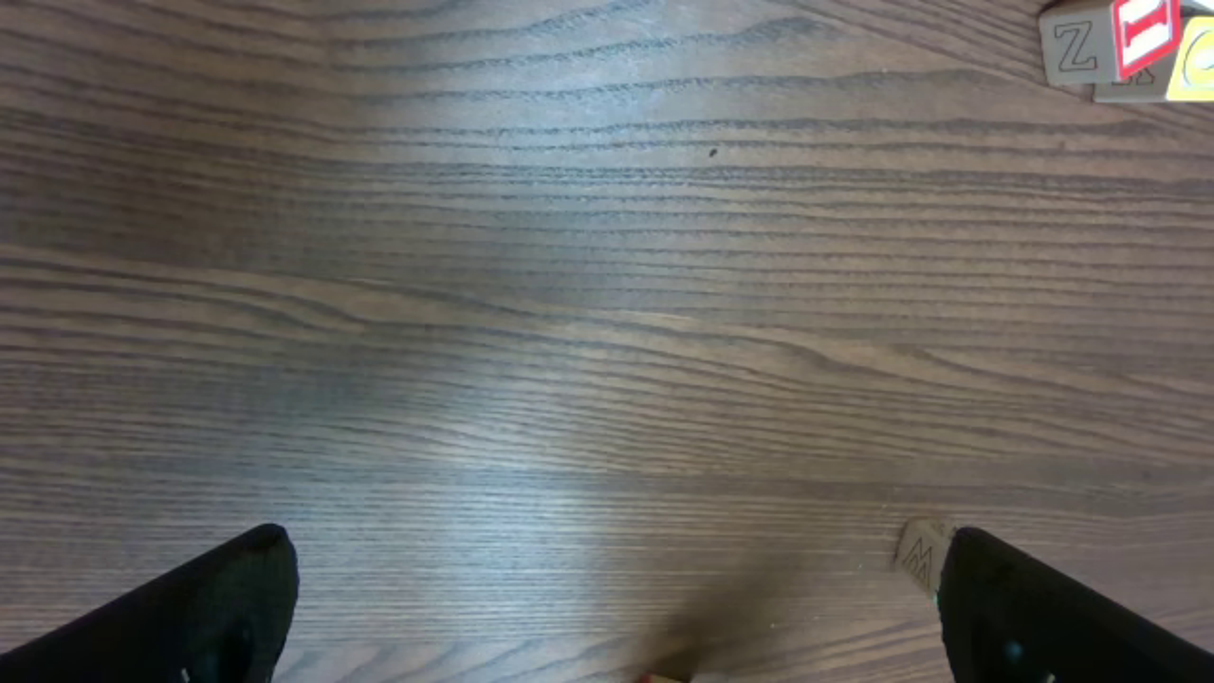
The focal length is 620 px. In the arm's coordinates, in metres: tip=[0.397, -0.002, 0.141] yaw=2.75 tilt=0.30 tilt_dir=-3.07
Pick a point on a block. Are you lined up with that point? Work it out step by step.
Block: at (1106, 36)
Where the gripper would land: (502, 309)
Offset right in the picture ≈ 0.226 m
Offset up in the picture ≈ 0.100 m
Picture right, in the arm's axes = (cos(yaw), sin(yaw)) = (cos(2.75), sin(2.75)) = (-0.924, 0.382)
Picture up, in the arm's axes = (-sin(yaw), cos(yaw)) = (-0.382, -0.924)
Move = offset right * picture right + offset up * picture up = 0.226 * (-0.924, 0.382) + 0.100 * (-0.382, -0.924) = (-0.247, -0.006) m
Target = tip + move = (0.397, -0.002) + (-0.247, -0.006) = (0.150, -0.008) m
Distance to move = sqrt((-0.247)^2 + (-0.006)^2) = 0.247 m
Lined up (within 0.02 m)? 0.247 >= 0.02, so no
